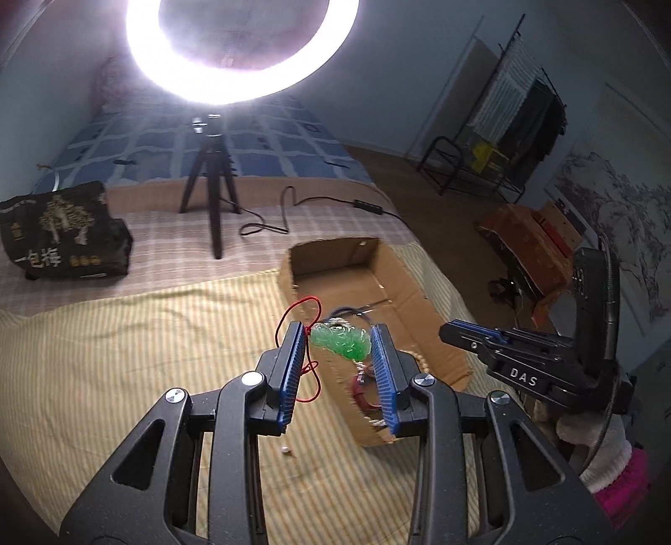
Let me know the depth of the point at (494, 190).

262.9 cm

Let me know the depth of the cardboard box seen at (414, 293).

36.8 cm

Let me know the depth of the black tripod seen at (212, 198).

32.2 cm

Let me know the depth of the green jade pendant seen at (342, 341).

11.7 cm

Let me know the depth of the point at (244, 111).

84.5 cm

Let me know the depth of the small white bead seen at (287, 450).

21.5 cm

